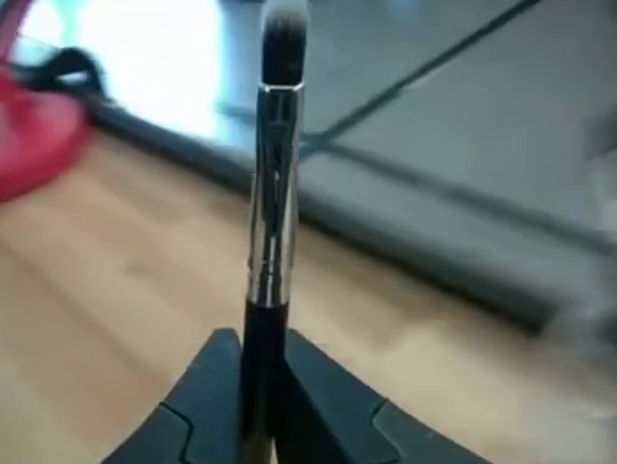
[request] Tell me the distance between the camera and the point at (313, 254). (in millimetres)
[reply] 349 mm
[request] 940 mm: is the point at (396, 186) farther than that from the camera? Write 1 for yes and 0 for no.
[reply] 1
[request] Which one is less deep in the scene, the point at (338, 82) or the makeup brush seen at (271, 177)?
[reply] the makeup brush seen at (271, 177)
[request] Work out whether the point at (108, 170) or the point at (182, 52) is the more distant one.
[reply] the point at (182, 52)
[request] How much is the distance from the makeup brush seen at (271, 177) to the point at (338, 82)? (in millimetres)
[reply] 2410 mm
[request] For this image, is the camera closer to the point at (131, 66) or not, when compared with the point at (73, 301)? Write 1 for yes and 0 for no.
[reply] 0
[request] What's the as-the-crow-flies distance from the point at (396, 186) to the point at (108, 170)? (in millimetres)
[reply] 1460 mm
